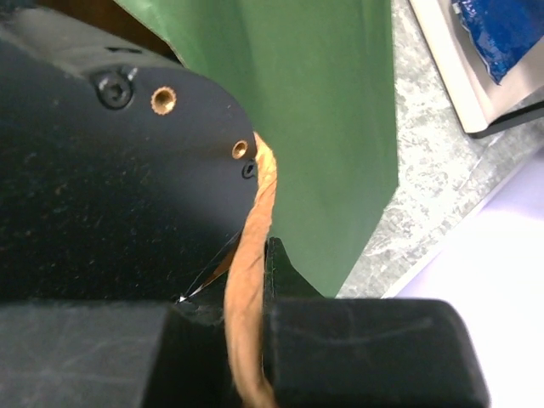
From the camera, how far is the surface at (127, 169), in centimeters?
About 7 cm.
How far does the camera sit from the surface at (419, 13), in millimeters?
About 395 mm from the camera.
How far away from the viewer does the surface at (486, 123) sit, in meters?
Close to 0.43 m.
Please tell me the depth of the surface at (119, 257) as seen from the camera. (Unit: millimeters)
That's 73 mm.
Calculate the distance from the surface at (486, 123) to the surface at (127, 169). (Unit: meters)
That's roughly 0.48 m.
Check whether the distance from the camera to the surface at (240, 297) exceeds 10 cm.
no
